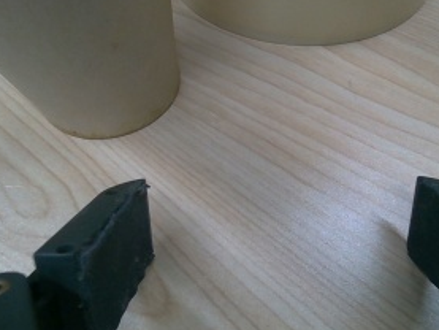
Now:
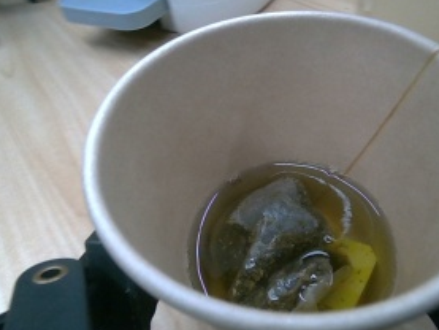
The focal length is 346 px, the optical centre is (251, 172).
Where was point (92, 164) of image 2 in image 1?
moved
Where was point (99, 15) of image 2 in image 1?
out of view
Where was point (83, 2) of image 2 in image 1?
out of view
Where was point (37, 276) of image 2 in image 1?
on the gripper
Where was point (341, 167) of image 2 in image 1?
out of view
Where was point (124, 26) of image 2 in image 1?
out of view
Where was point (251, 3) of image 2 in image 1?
out of view
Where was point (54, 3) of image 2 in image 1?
out of view
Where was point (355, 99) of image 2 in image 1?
out of view
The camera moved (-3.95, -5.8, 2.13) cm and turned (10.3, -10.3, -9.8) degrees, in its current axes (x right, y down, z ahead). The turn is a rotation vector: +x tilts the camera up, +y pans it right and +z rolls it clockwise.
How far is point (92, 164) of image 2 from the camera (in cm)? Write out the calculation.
Same point in image 1: it moved, so can't triangulate
Depth ≈ 6.4 cm
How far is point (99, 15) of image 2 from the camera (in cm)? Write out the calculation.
Same point in image 1: out of view, so can't triangulate
Depth ≈ 21.4 cm
